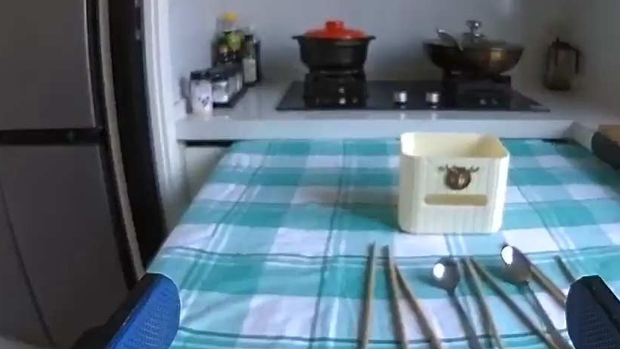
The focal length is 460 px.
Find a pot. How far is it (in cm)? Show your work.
Pixel: (334, 48)
Endpoints: (298, 45), (367, 46)
Apparent size = sqrt((367 - 298)**2 + (46 - 45)**2) = 69 px
Real size ~ 20.2 cm
Depth = focal length * real size / apparent size = 460 * 20.2 / 69 = 134.7 cm
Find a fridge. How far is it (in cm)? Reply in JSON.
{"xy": [5, 48], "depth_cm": 94.4}
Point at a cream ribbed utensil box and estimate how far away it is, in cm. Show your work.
Pixel: (450, 176)
Endpoints: (400, 182), (506, 184)
Apparent size = sqrt((506 - 400)**2 + (184 - 182)**2) = 106 px
Real size ~ 16.0 cm
Depth = focal length * real size / apparent size = 460 * 16.0 / 106 = 69.4 cm
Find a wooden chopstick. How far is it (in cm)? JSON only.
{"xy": [421, 314], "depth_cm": 50.9}
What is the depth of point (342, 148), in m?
1.094
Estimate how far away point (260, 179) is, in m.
0.902
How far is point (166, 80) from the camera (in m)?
1.026
